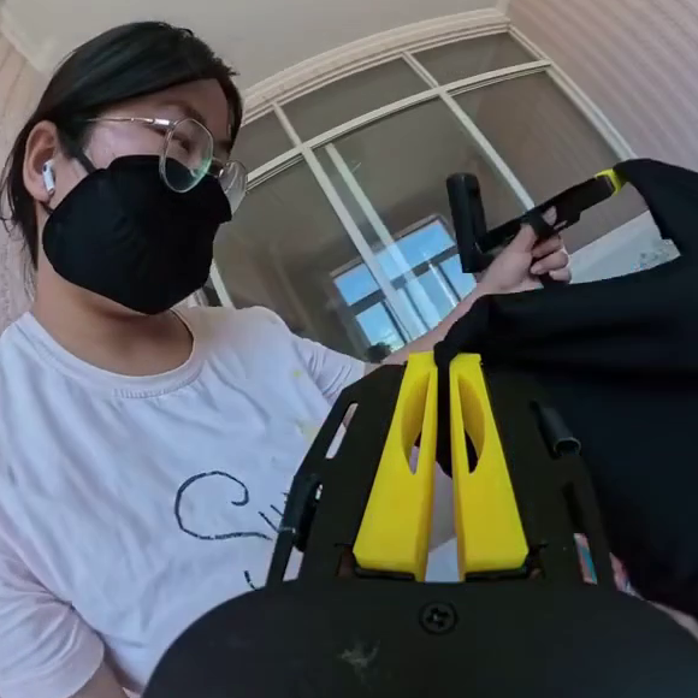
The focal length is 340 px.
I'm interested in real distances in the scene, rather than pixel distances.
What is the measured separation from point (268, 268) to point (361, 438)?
1.875 m

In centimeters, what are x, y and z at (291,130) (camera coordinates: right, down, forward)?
(-40.6, -127.4, 179.3)

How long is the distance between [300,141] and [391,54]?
85.8 centimetres

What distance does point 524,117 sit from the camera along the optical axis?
1.605m

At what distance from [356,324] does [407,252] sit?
46.1 centimetres

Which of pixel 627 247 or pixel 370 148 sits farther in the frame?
pixel 370 148

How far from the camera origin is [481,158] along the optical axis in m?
1.647

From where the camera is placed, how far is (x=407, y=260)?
170.7 cm

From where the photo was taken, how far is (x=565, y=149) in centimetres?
155.3

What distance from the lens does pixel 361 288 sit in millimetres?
1746

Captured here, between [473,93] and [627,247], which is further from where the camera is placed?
[473,93]

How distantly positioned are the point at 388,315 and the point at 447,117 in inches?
49.52

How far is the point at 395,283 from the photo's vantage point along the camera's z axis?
169.3 cm

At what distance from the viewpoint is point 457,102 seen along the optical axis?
5.488ft

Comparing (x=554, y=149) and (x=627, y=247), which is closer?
(x=627, y=247)

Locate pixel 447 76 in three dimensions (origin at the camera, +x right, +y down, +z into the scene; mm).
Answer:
(504, -1745, 1676)

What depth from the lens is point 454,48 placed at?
5.492ft

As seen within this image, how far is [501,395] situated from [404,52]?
252.9 cm

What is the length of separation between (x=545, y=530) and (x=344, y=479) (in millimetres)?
45

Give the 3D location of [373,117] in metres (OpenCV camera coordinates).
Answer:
(0.069, -1.338, 1.707)

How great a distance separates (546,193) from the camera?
1584mm
